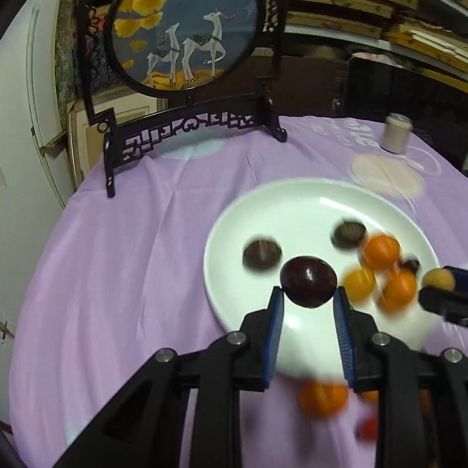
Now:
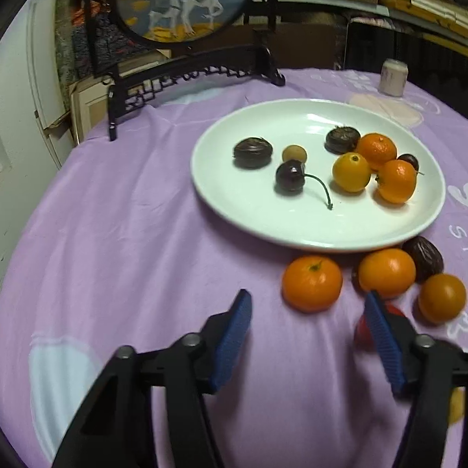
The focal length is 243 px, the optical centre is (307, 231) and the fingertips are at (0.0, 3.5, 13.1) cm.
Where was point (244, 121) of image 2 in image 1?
[252, 209]
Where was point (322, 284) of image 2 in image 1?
[330, 398]
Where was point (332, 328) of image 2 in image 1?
[340, 430]
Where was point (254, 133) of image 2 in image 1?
[261, 224]
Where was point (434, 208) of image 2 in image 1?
[431, 315]
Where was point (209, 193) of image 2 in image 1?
[223, 307]
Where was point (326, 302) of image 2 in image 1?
[334, 408]
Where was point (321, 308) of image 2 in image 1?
[330, 413]
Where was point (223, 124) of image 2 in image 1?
[231, 215]
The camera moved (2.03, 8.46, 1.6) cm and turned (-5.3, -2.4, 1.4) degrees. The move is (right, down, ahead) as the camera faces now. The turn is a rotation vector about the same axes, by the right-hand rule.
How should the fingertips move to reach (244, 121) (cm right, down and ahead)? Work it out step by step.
Same point in image 1: (252, 209)
Lens distortion: too large to triangulate
Depth by eye ≈ 27.2 cm
Right of the camera ≈ -7.8 cm
Down from the camera ≈ -13.7 cm
Offset = (right, down, depth) - fingertips = (-7.8, -13.7, 27.2) - (0.0, 3.5, 13.1) = (-7.8, -17.2, 14.1) cm
Between the fingers? no
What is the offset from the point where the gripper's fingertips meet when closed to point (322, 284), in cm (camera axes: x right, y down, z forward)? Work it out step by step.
Same point in image 1: (330, 398)
Lens distortion: too large to triangulate
Depth by eye ≈ 14.4 cm
Right of the camera = (x - centre x) × depth / focal length = (322 - 307) × 14.4 / 243 = 0.9 cm
Down from the camera = (y - centre y) × depth / focal length = (284 - 231) × 14.4 / 243 = 3.1 cm
Offset = (right, down, depth) - fingertips = (0.9, 3.1, 14.4) - (0.0, 3.5, 13.1) = (0.9, -0.4, 1.3) cm
Between the fingers? maybe
